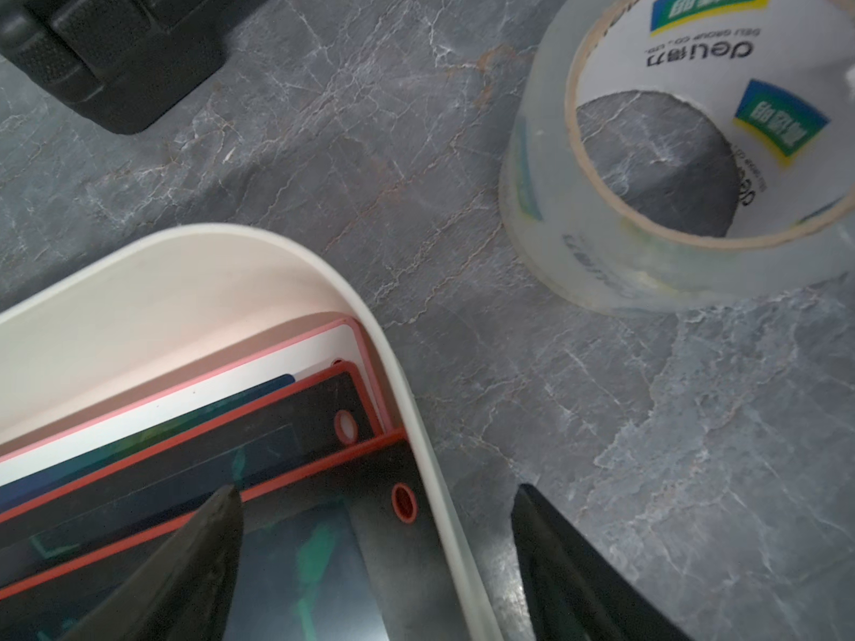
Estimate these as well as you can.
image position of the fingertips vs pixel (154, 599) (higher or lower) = higher
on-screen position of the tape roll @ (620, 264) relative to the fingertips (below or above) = above
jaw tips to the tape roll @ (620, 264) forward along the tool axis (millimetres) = 35
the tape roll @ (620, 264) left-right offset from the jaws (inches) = 2.7 right
